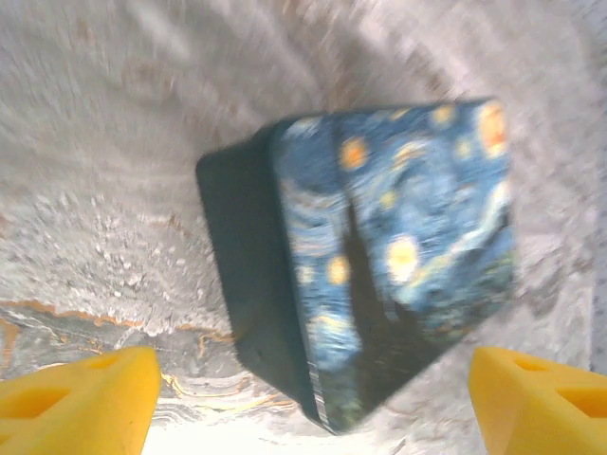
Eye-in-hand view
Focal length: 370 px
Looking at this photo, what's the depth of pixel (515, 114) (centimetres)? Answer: The camera is 40.6 centimetres from pixel (515, 114).
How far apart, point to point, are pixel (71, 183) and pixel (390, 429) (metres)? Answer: roughly 0.271 metres
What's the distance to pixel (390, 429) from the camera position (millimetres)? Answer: Roughly 285 millimetres.
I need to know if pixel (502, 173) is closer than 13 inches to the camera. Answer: yes
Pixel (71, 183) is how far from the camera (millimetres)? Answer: Pixel (71, 183) sits about 156 millimetres away.
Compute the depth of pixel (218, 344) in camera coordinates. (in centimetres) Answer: It's 19.8 centimetres away.
